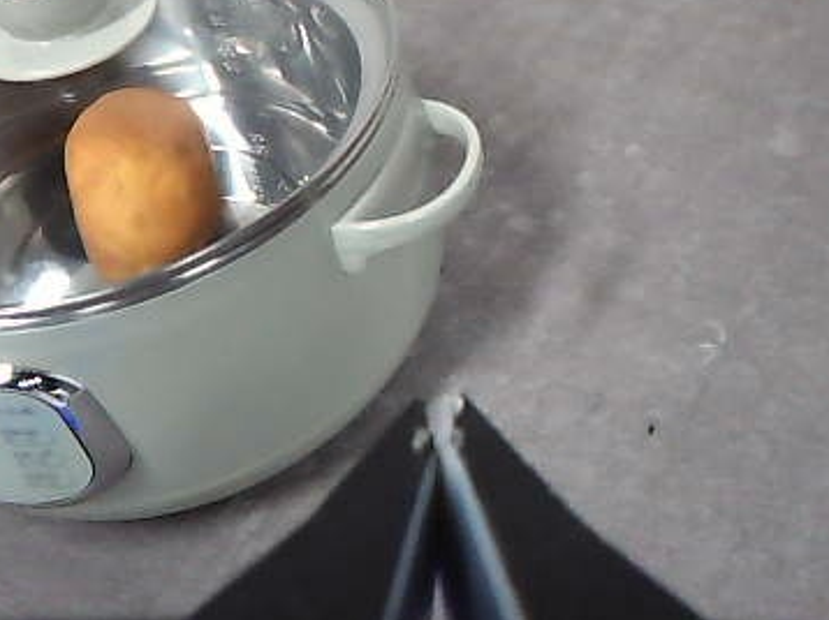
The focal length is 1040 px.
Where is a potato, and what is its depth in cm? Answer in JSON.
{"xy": [140, 174], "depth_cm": 40.9}
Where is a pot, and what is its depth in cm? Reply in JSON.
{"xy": [12, 378], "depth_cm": 33.0}
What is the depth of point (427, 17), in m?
0.641
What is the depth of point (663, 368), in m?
0.440
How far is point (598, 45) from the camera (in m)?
0.601
